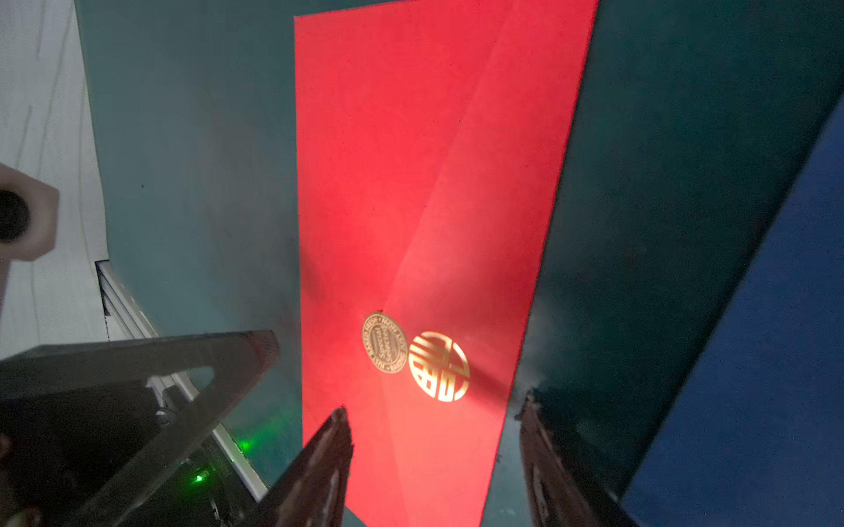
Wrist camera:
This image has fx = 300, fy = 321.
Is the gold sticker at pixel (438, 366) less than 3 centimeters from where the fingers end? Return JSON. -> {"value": true}
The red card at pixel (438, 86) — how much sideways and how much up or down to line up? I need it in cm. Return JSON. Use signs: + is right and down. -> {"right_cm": 0.2, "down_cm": -9.1}
